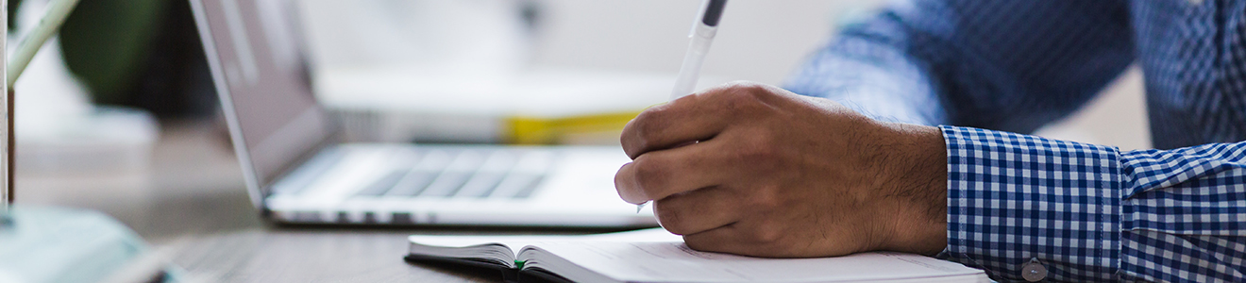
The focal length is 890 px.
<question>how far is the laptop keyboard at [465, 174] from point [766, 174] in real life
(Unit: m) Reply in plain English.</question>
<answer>The 3D distance between point [766, 174] and the laptop keyboard at [465, 174] comes to 0.254 metres.</answer>
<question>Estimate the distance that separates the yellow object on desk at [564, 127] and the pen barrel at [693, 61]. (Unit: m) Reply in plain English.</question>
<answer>The yellow object on desk at [564, 127] and the pen barrel at [693, 61] sit about 0.350 metres from each other.</answer>
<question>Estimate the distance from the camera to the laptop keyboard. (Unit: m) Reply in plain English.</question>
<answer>The distance between the camera and the laptop keyboard comes out to 0.514 metres.</answer>
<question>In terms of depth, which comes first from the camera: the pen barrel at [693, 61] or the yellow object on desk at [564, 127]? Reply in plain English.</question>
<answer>Between the pen barrel at [693, 61] and the yellow object on desk at [564, 127], the one more in the foreground is the pen barrel.</answer>
